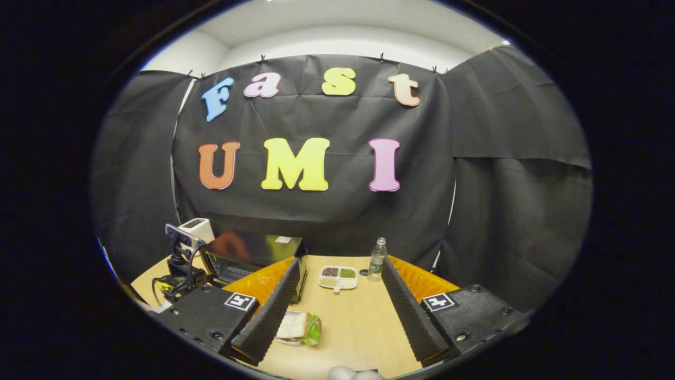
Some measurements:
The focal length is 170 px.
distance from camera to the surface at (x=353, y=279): 57.3 centimetres
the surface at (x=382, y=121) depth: 76.3 centimetres
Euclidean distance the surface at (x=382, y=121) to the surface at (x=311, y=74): 51.1 centimetres
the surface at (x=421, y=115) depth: 74.3 centimetres
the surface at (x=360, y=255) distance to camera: 83.5 centimetres
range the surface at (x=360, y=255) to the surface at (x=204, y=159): 105.1 centimetres
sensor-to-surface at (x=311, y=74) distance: 71.1 centimetres
